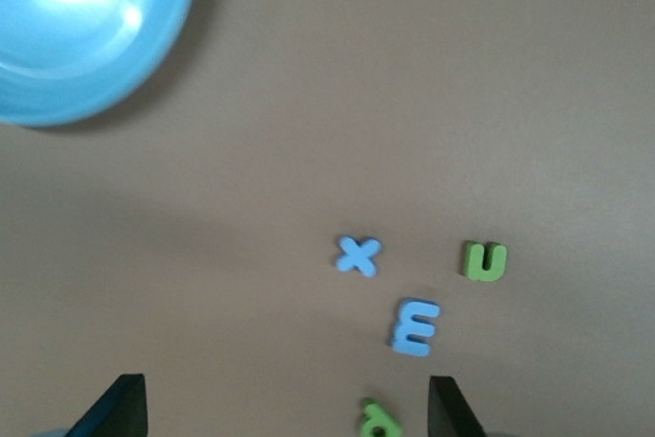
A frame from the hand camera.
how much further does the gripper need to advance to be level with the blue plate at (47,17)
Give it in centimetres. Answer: 12.8
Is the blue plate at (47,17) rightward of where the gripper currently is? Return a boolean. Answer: false
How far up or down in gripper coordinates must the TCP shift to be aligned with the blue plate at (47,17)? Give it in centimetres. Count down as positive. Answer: -17.1
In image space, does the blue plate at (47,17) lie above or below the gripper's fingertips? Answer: above
